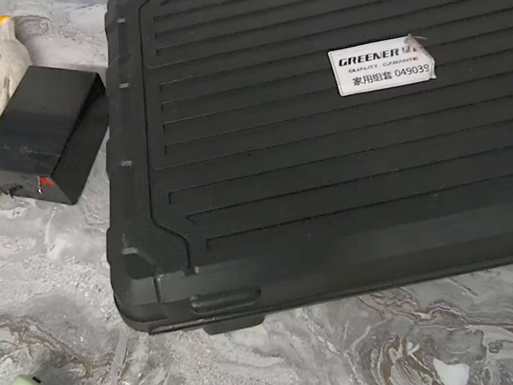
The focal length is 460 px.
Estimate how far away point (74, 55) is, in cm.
47.0
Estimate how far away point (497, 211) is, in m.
0.257
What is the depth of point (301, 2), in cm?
35.6
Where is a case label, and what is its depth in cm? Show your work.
Position in the image: (390, 63)
Endpoints: (334, 73), (430, 55)
Size in the image = √((430 − 334)² + (73 − 55)²) = 98 px
Physical size ≈ 6.7 cm
Depth = focal length × physical size ÷ size in the image = 460 × 6.7 ÷ 98 = 31.4 cm
